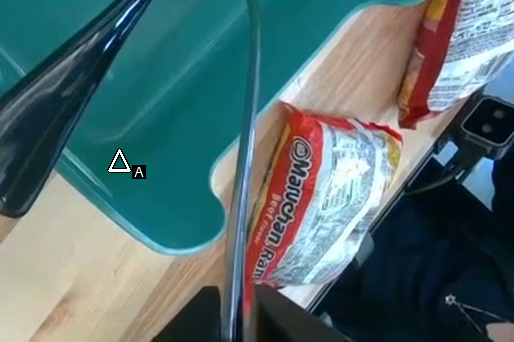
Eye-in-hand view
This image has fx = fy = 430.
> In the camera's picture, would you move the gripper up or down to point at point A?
up
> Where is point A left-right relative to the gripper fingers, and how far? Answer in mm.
left 41
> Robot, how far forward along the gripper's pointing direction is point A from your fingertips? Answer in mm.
66
